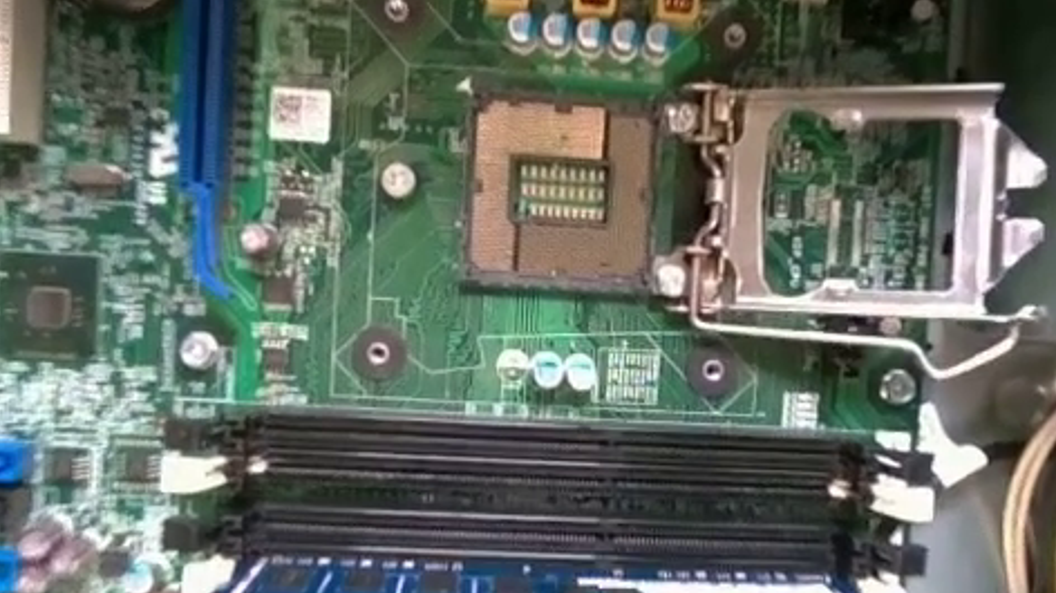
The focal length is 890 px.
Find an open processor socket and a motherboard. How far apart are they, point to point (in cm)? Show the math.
Open processor socket: at (549, 195), depth ≈ 19.5 cm
Motherboard: at (383, 289), depth ≈ 19.5 cm
Gap in the image plane ≈ 4.2 cm
Depth gap = 19.5 − 19.5 = 0.0 cm
Straight-line distance = √(gap in the image plane² + depth gap²) = √(4.2² + 0.0²) = 4.2 cm
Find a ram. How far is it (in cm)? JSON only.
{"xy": [495, 582], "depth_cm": 18.6}
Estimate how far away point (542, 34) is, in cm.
19.3
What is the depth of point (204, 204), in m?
0.178
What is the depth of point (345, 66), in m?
0.192
